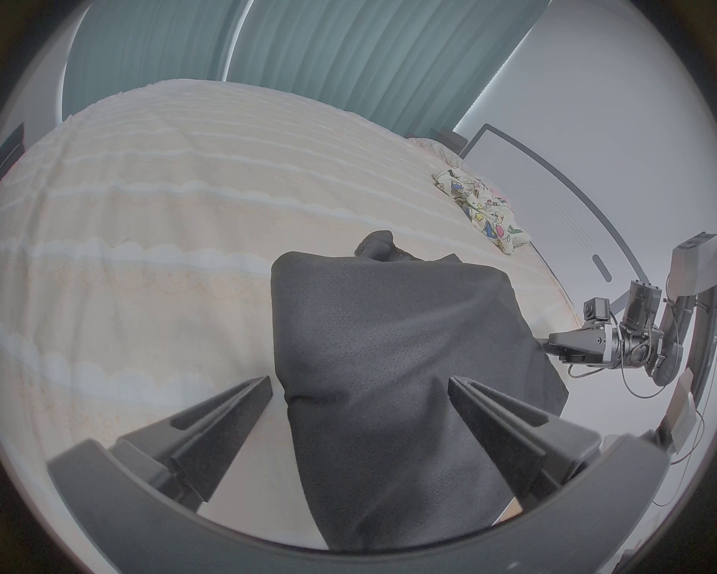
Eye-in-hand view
Checking point (198, 177) against point (404, 158), the farther from the camera turns out to be point (404, 158).
Taking depth into account, point (266, 254) and point (363, 139) are 21.5 inches apart.
Looking through the camera, point (225, 386) is about 2.8 inches away.
Ranking point (266, 254) and point (520, 256) by depth, the farther comes out as point (520, 256).
The range from the camera to point (389, 208) is 9.6 inches.
Point (363, 139) is at a depth of 18.7 inches.
